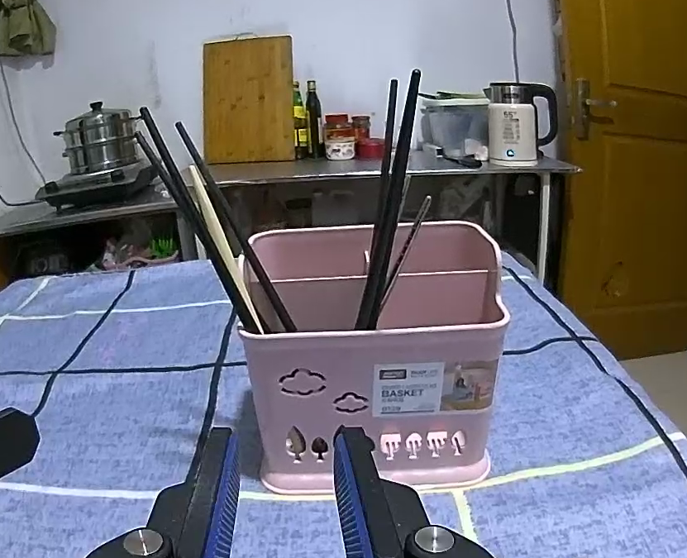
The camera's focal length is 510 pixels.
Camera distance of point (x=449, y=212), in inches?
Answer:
Close to 64.2 inches.
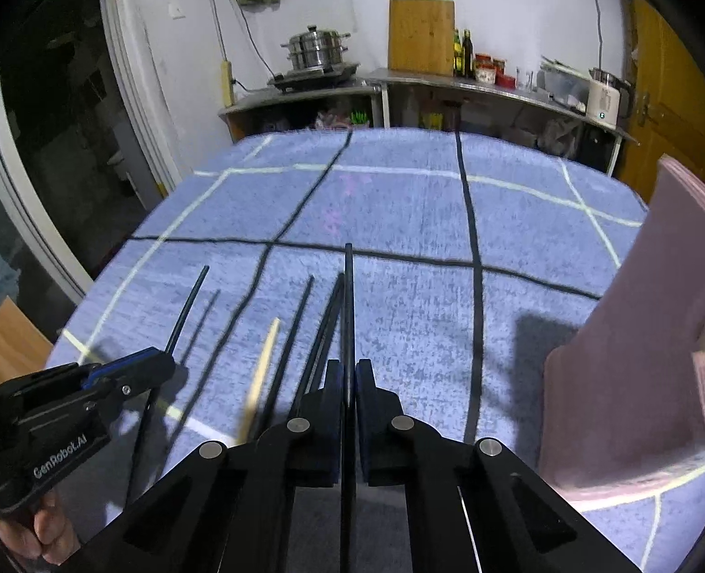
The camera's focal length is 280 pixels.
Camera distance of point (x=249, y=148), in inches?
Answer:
Close to 16.8 inches.
